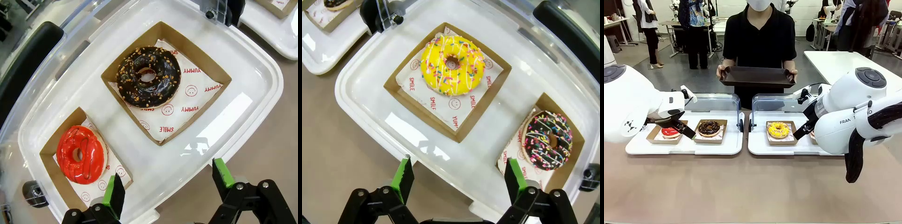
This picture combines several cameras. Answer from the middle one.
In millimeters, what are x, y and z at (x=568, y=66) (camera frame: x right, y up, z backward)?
(232, 93, -272)

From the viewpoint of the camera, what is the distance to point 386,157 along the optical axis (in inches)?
9.20

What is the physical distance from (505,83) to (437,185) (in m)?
0.194

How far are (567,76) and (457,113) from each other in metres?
0.244

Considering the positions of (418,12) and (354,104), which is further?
(418,12)

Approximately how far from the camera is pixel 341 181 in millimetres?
218

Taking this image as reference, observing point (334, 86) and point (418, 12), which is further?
point (418, 12)

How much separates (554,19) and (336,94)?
0.269 meters

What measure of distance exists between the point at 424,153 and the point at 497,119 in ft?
0.396

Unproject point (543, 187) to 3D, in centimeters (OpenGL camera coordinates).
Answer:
(16.1, -12.9, -24.4)

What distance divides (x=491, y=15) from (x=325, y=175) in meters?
0.420

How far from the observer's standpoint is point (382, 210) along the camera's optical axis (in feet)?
0.310

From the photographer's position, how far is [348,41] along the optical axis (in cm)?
23.6

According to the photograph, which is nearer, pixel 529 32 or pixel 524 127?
pixel 524 127

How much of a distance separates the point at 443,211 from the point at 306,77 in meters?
0.344

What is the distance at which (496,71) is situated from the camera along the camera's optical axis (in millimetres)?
257

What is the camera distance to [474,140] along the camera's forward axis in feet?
0.813

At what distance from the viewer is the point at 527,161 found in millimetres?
241

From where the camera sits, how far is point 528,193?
9.2cm

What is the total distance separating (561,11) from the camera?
0.222ft

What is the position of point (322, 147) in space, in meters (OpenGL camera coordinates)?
(-0.215, -0.057, -0.222)
